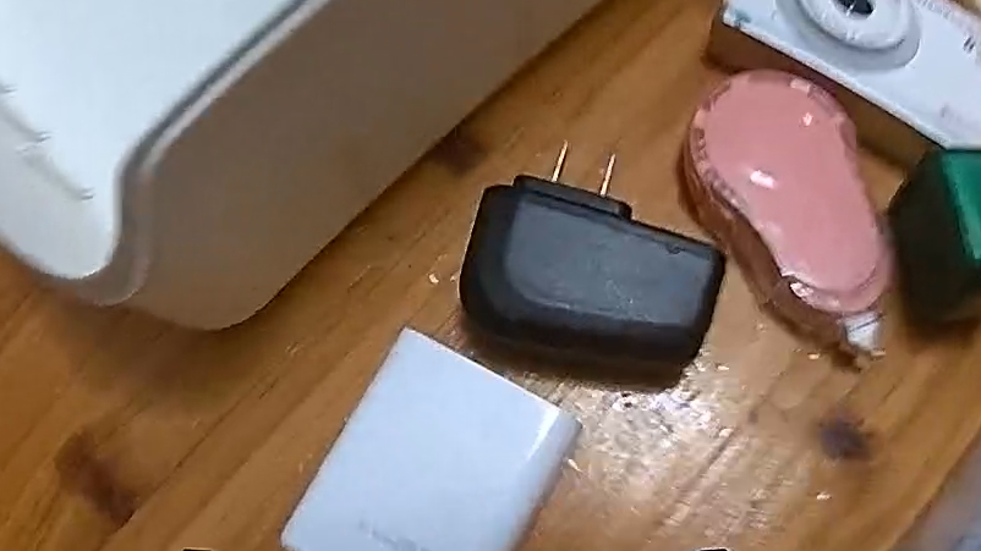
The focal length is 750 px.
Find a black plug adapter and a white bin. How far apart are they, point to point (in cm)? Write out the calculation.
Black plug adapter: pixel (587, 279), depth ≈ 15.9 cm
White bin: pixel (398, 40), depth ≈ 14.3 cm
Gap in the image plane ≈ 6.2 cm
Depth gap = 15.9 - 14.3 = 1.6 cm
Straight-line distance = √(gap in the image plane² + depth gap²) = √(6.2² + 1.6²) = 6.4 cm
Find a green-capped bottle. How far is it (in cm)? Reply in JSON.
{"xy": [966, 236], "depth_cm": 13.8}
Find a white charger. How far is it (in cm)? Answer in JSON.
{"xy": [434, 486], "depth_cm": 15.0}
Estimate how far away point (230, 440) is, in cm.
18.7
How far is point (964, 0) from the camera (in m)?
0.178
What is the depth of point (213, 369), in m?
0.192
